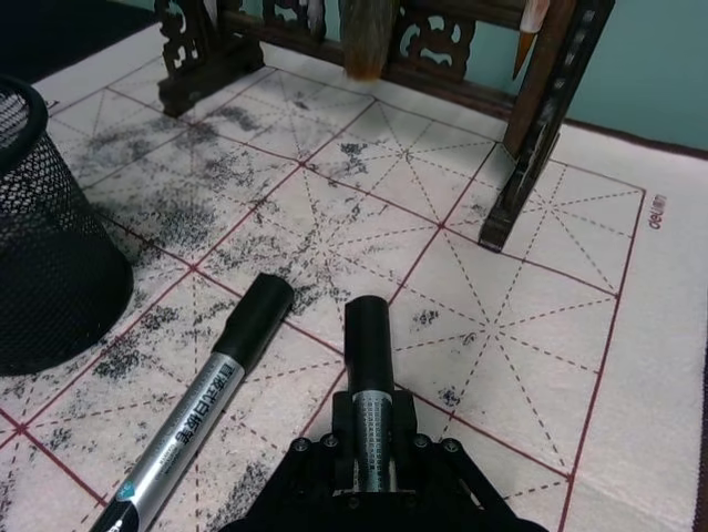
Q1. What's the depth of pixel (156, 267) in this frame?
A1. About 23.5cm.

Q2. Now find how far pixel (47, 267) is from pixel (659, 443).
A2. About 25.8cm.

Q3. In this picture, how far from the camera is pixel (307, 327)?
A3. About 21.4cm.

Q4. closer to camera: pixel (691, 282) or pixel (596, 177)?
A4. Pixel (691, 282).

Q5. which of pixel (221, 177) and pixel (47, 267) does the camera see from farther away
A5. Pixel (221, 177).

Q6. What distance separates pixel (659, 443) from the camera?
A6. About 17.7cm.

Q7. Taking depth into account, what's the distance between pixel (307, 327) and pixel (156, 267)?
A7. About 9.2cm.

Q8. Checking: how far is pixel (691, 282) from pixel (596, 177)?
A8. About 8.9cm.

